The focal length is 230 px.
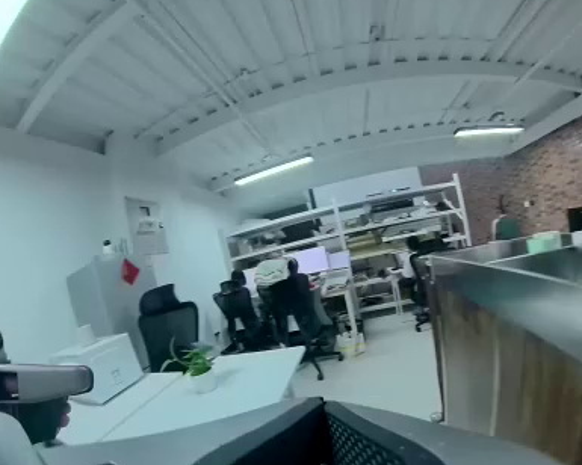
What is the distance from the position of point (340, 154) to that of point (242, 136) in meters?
1.70

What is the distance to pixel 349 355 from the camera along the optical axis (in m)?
2.10

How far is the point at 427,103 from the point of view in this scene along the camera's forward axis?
272.4cm

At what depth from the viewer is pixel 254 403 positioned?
0.60 m

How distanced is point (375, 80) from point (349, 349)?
274.4cm

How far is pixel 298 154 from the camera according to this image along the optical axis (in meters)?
3.82

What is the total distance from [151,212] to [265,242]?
228.9cm

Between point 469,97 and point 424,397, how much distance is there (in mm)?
3732

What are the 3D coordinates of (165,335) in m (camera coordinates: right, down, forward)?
(-0.865, 0.647, 1.354)

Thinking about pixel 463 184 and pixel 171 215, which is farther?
pixel 463 184

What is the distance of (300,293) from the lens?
2.01 meters

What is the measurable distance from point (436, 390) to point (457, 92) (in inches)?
136.76

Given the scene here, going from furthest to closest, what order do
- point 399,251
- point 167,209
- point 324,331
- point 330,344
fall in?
point 399,251 > point 167,209 > point 330,344 > point 324,331

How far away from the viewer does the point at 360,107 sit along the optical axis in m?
2.80

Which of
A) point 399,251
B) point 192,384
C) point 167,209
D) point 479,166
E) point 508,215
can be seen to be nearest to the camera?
point 192,384

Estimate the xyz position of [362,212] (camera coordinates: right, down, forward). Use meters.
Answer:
(1.154, -0.364, 3.702)

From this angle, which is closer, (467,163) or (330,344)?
(330,344)

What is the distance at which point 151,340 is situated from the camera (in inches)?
54.48

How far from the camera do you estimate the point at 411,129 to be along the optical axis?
333.4 cm

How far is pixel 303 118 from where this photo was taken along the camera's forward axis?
2876mm

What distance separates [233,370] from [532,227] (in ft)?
16.62

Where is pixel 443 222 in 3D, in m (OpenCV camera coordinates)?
(2.483, -0.267, 3.317)

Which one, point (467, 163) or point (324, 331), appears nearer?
point (324, 331)
